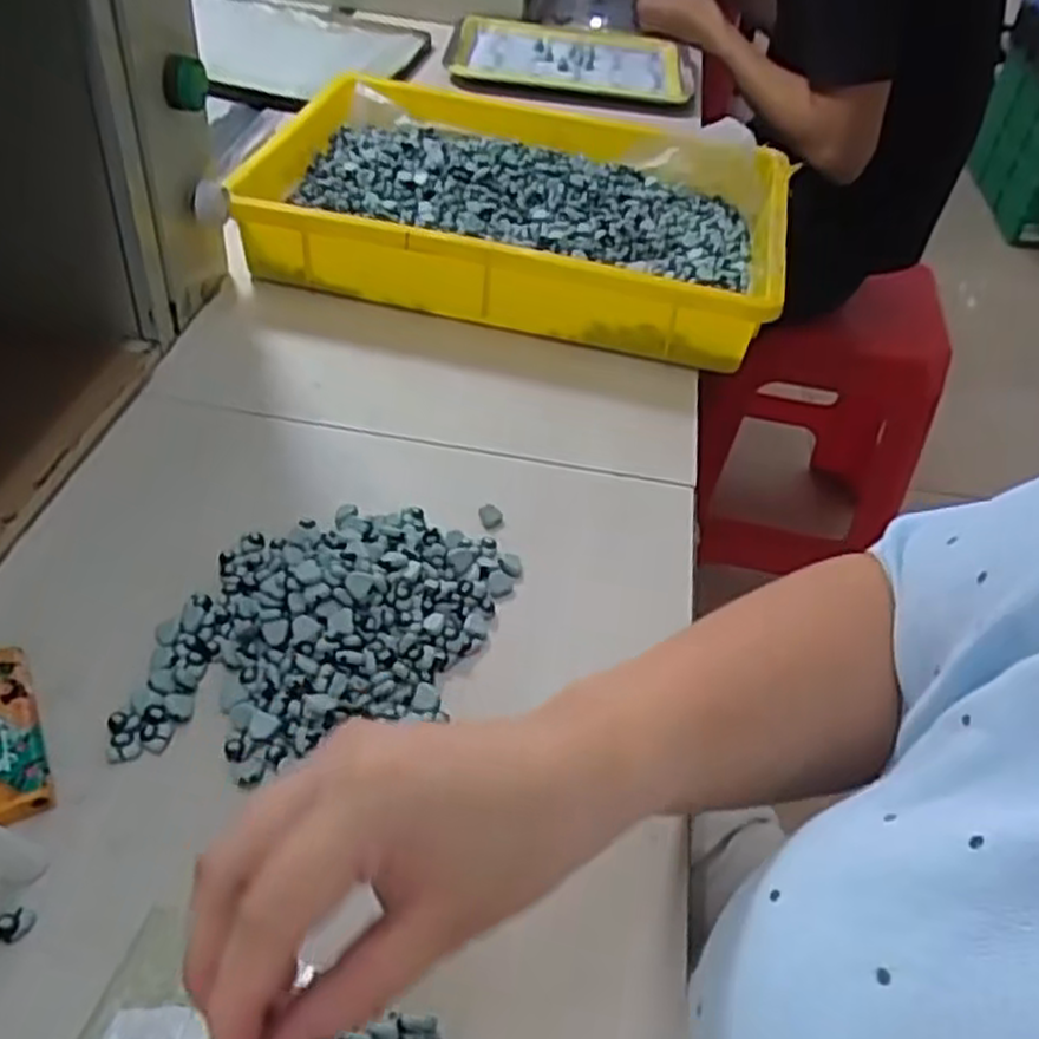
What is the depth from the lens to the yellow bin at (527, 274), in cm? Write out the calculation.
Edge pixels: (227, 178), (784, 292)
True span parallel to the image plane ≈ 42.2 cm
Span in pixels = √((784 − 227)² + (292 − 178)²) = 569 px
Focal length ≈ 920 px
Distance from the camera = focal length × true span / span in pixels = 920 × 42.2 / 569 = 68.2 cm
